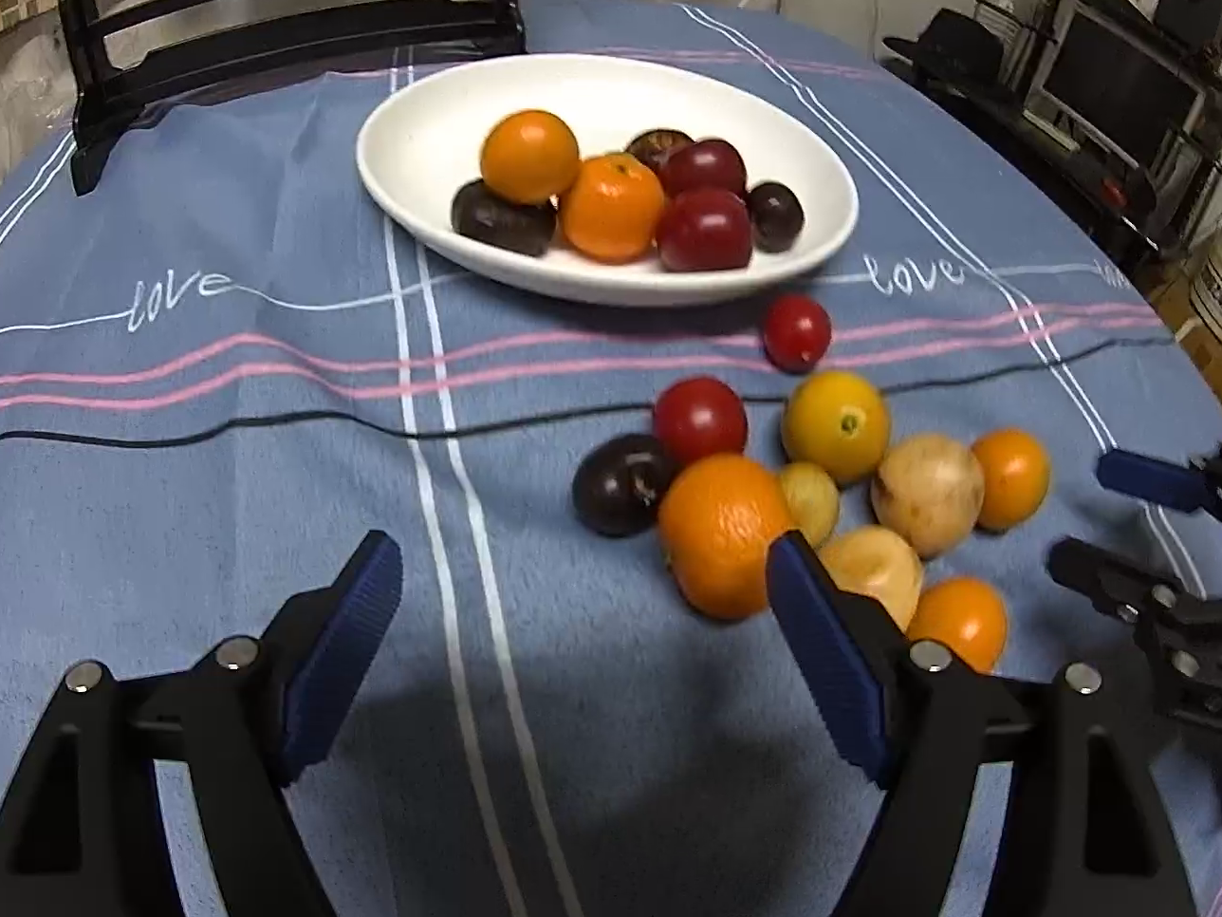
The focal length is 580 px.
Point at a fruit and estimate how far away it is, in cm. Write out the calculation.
Pixel: (726, 510)
Endpoints: (694, 608), (747, 458)
Apparent size = √((747 − 694)² + (608 − 458)²) = 159 px
Real size ≈ 4.1 cm
Depth = focal length × real size / apparent size = 580 × 4.1 / 159 = 15.0 cm
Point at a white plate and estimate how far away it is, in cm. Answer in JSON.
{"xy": [420, 141], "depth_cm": 29.3}
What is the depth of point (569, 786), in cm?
12.0
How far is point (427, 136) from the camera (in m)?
0.297
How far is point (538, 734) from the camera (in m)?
0.129
